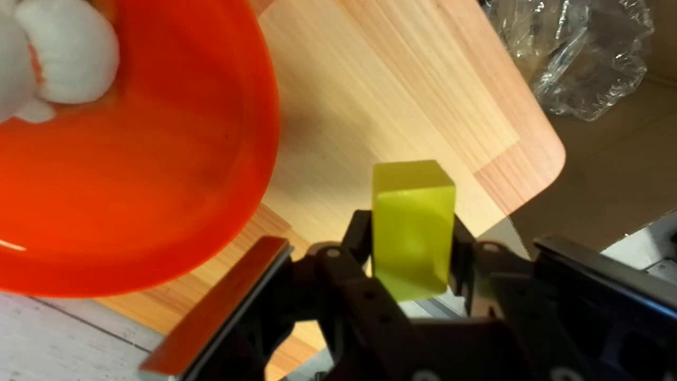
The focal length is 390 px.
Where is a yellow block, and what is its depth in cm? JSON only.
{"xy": [417, 228], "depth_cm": 13.6}
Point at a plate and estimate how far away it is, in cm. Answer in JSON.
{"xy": [175, 175], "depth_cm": 18.6}
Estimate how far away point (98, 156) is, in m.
0.18
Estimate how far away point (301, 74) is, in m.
0.18
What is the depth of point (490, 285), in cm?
10.2
